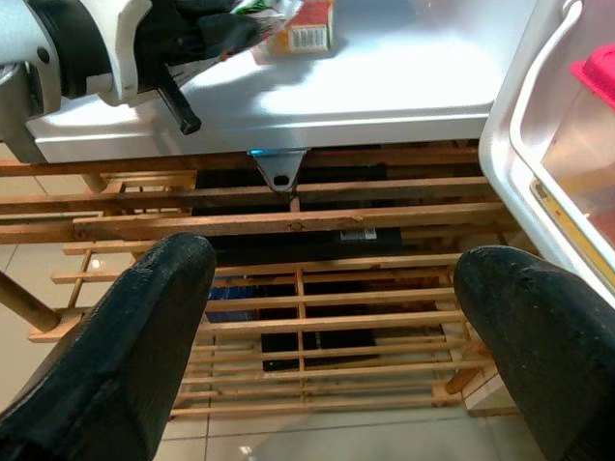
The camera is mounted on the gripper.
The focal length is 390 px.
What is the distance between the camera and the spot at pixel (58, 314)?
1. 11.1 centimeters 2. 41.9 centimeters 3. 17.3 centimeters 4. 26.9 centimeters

2.

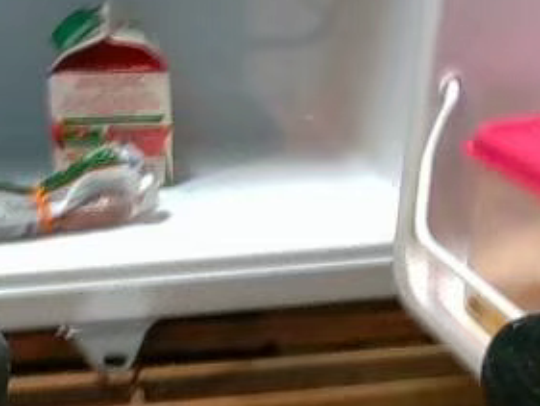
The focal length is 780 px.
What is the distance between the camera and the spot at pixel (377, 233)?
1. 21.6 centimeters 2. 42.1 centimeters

2.

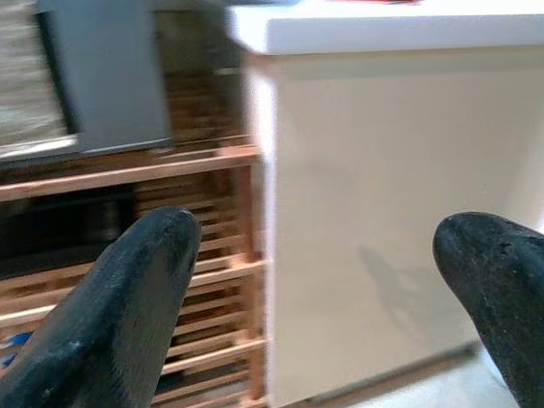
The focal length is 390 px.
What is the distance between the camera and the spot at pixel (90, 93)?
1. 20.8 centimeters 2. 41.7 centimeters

2.

